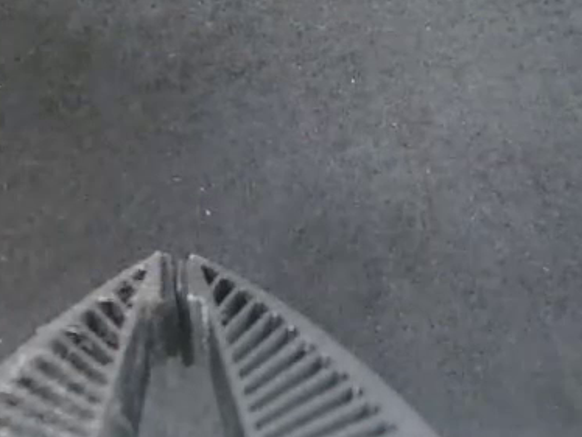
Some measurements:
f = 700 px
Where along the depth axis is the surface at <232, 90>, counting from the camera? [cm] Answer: 18.2 cm
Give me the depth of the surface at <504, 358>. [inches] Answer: 6.6 in
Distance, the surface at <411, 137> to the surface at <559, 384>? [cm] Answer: 6.6 cm
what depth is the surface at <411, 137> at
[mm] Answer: 180 mm
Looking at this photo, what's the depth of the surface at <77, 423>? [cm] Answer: 9.3 cm
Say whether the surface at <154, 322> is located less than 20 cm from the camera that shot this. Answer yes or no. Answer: Yes
